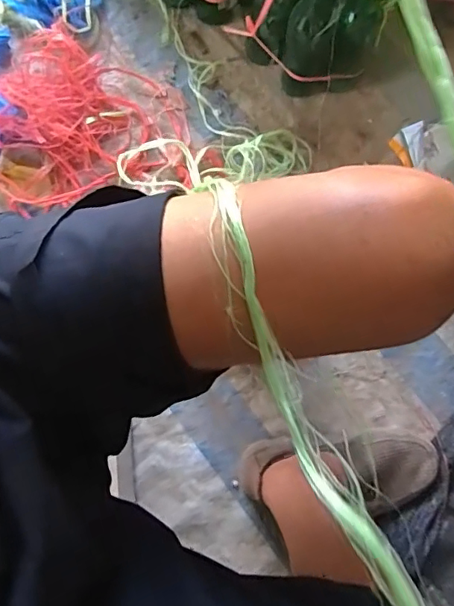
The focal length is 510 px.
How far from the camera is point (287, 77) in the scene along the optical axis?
0.83 metres

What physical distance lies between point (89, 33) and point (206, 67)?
0.737ft

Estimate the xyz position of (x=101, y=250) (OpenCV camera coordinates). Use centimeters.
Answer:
(-7.8, -3.4, 30.7)

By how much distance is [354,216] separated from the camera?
276 mm

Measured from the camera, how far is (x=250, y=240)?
0.28 m

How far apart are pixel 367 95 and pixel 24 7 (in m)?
0.63

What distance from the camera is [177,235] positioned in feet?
0.98

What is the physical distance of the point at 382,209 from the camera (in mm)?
275

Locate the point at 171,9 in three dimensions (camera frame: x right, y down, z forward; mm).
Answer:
(-100, -530, 844)

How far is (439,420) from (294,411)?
2.005ft

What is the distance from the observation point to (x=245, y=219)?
289mm

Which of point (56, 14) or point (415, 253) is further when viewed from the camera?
point (56, 14)

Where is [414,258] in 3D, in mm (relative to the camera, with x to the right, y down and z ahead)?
(100, -26, 275)

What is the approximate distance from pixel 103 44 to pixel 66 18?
0.08m

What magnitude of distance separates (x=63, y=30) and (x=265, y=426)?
0.72m

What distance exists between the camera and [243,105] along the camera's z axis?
2.775 feet

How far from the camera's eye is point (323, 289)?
0.939 feet

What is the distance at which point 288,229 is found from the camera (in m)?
0.28

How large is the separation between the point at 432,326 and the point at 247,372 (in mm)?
482
